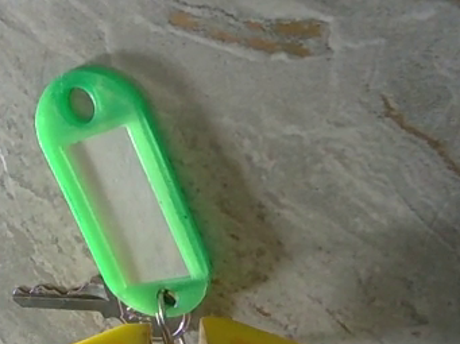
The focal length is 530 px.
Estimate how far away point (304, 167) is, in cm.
8.2
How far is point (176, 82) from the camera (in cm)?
8.4
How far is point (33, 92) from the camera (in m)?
0.094
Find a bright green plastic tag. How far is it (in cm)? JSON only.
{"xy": [101, 145], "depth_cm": 9.3}
